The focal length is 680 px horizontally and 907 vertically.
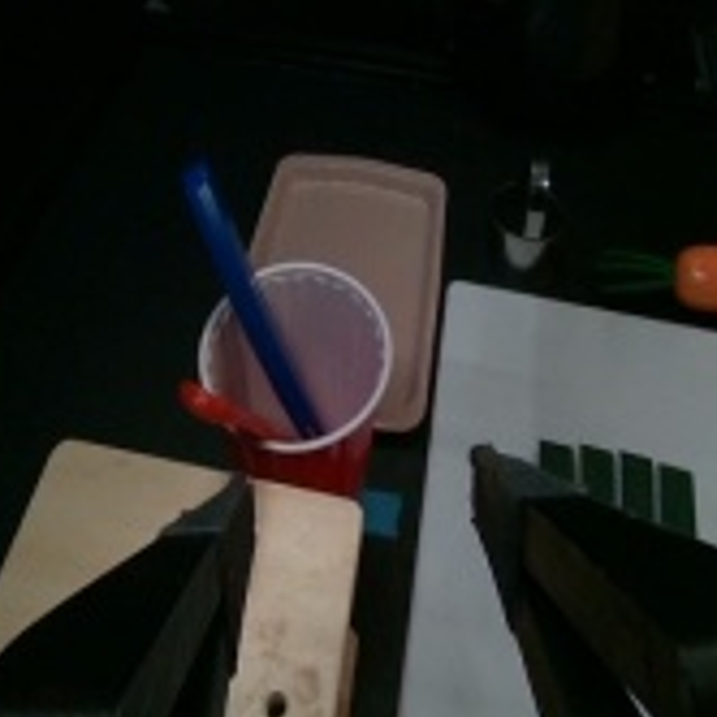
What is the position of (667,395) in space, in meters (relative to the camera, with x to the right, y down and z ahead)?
(0.208, 0.019, 0.457)

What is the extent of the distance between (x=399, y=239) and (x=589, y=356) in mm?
157

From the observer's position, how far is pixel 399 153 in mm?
588

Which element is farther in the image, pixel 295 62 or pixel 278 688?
pixel 295 62

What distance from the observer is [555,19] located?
0.58m

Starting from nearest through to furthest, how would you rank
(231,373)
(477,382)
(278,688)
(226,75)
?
(278,688) → (231,373) → (477,382) → (226,75)

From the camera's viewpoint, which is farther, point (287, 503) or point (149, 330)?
point (149, 330)

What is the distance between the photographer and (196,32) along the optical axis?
0.67 m

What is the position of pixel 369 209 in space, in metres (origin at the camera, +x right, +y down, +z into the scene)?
(0.008, -0.090, 0.549)

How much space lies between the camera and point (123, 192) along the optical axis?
0.56 m

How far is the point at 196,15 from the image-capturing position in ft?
2.26

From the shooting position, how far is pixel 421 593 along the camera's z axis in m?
0.38

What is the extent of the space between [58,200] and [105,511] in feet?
1.07

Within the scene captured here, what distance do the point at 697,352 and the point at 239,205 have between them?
35.5 centimetres

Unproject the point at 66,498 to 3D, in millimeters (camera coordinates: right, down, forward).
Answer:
(-129, 47, 296)

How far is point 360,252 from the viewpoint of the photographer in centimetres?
52.4

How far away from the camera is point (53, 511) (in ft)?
0.96

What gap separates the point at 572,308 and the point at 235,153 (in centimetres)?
29.6

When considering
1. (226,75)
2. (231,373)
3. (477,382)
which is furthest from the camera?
(226,75)

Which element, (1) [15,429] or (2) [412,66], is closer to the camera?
(1) [15,429]

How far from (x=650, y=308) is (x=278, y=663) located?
0.36m

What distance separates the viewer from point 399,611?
0.38 meters

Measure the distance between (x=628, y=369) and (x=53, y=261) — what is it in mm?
427
